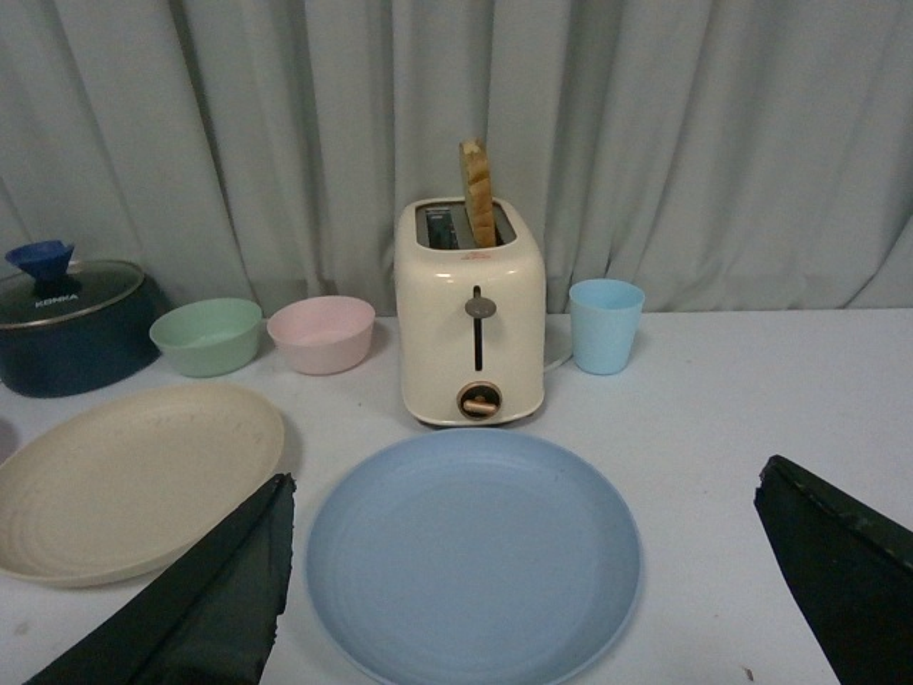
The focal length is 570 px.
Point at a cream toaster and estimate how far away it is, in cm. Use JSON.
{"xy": [471, 300], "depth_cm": 44.2}
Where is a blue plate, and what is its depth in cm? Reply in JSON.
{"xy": [474, 555], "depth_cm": 39.3}
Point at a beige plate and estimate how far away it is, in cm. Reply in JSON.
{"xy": [109, 495], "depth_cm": 45.1}
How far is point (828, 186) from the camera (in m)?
0.615
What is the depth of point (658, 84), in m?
0.547
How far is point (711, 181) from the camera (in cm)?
61.7
